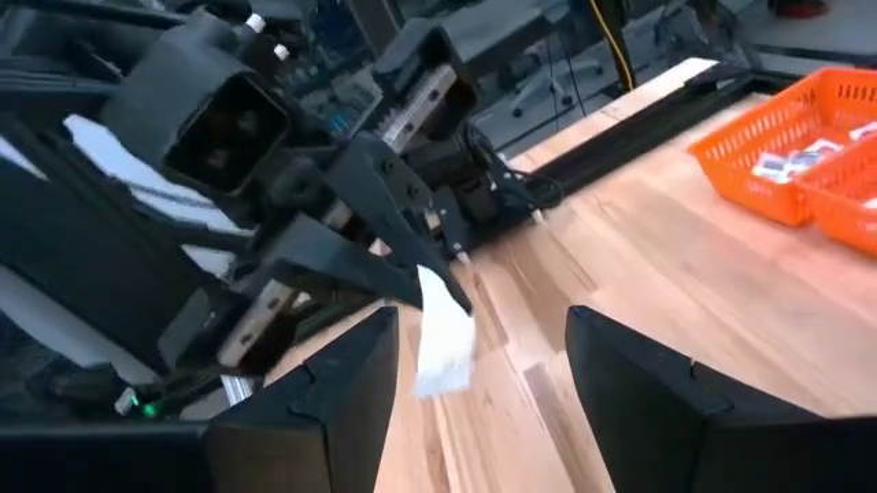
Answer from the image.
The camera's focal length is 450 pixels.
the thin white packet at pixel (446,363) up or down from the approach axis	down
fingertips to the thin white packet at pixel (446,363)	55 mm
